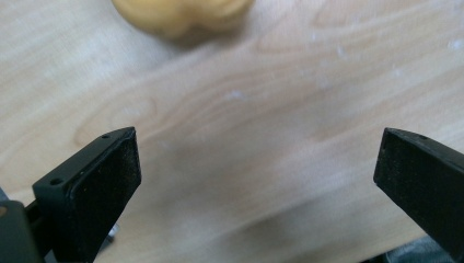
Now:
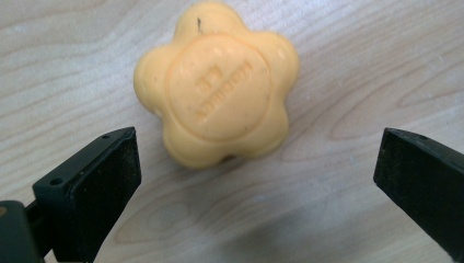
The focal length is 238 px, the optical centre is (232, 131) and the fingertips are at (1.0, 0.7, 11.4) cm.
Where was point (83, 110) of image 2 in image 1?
out of view
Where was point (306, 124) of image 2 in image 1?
[287, 6]
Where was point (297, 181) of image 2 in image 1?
[276, 76]
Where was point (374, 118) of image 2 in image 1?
[366, 2]
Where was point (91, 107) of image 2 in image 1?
out of view
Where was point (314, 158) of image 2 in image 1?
[296, 48]
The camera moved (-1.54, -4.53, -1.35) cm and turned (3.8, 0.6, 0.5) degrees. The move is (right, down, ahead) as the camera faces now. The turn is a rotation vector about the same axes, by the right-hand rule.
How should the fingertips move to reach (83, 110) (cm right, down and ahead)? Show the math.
Match in image 1: out of view, so can't triangulate
Depth by eye ≈ 11.9 cm
Right of the camera = (x - centre x) · depth / focal length = (83 - 232) · 11.9 / 238 = -7.5 cm
Down from the camera = (y - centre y) · depth / focal length = (110 - 131) · 11.9 / 238 = -1.1 cm
Offset = (right, down, depth) - fingertips = (-7.5, -1.1, 11.9) - (1.0, 0.7, 11.4) = (-8.5, -1.8, 0.5) cm
Between the fingers? no
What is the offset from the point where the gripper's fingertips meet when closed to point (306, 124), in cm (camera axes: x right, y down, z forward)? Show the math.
Match in image 1: (287, 6)
Lens distortion: small
Corrected for the turn = (287, 6) rotated by (-3.8, -0.6, -0.5) degrees = (282, 25)
Shift in y = 25 - 124 = -99 px
Pixels from centre = 25 - 131 = -106 px
Depth = (focal length · move down - pixels from centre · move ahead) / shift = (238 · (-4.53) - (-106) · (-1.35)) / (-99) = (-1078.14 - 143.1) / (-99) = -1221.24 / (-99) = 12.3 cm
Right of the camera = (x - centre x) · depth / focal length = (306 - 232) · 12.3 / 238 = 3.8 cm
Down from the camera = (y - centre y) · depth / focal length = (124 - 131) · 12.3 / 238 = -0.4 cm
Offset = (right, down, depth) - fingertips = (3.8, -0.4, 12.3) - (1.0, 0.7, 11.4) = (2.8, -1.1, 0.9) cm
Between the fingers? maybe
